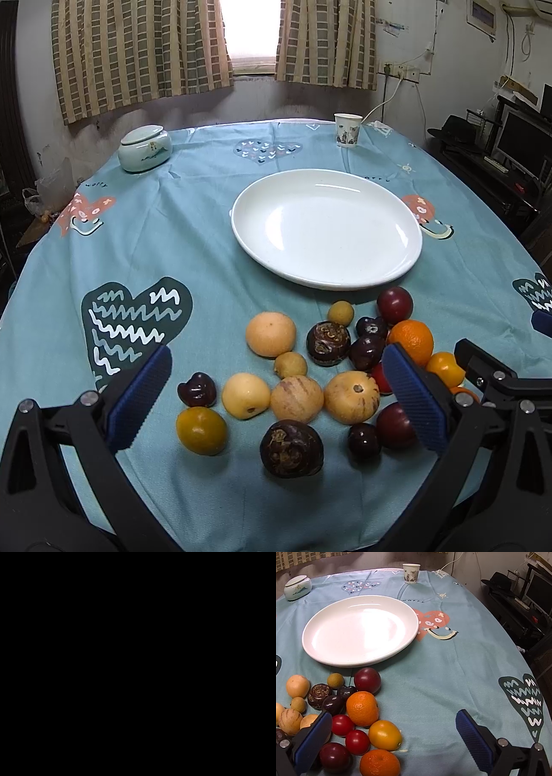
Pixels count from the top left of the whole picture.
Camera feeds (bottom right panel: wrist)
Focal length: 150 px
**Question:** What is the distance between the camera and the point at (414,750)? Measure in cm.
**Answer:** Close to 17cm.

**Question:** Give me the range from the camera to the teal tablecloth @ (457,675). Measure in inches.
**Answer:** It's roughly 10in from the lens.

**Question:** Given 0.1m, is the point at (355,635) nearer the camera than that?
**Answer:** No

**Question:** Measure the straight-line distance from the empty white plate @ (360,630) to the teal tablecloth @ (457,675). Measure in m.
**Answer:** About 0.22m apart.

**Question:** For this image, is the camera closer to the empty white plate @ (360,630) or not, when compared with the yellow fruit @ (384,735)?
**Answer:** No

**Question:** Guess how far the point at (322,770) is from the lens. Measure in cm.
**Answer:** Somewhere near 13cm.

